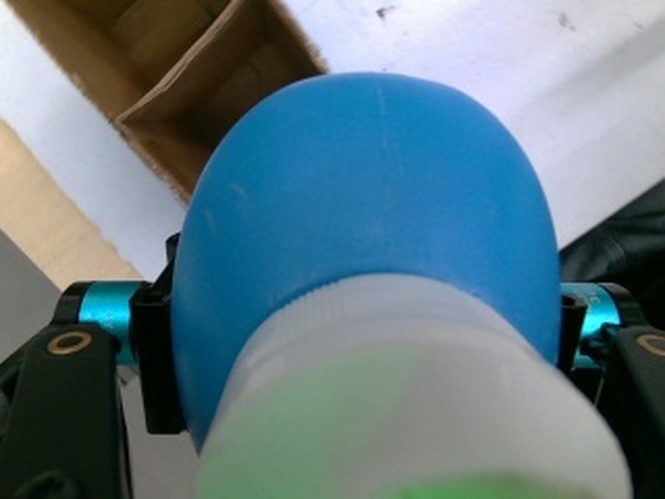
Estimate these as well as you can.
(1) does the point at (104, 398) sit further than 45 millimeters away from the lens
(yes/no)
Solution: Yes.
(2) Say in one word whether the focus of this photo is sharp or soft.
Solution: Soft
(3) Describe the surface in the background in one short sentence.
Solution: It is a whitish surface with a few marks and scuffs.
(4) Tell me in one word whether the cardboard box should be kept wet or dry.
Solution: Dry
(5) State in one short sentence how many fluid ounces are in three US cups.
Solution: Three US cups hold 24 US fluid ounces.
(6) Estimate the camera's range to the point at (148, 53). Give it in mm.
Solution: 354 millimeters or so.
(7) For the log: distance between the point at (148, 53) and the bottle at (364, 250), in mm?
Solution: Close to 353 millimeters.
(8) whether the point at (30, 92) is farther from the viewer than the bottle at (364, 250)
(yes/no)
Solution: Yes.
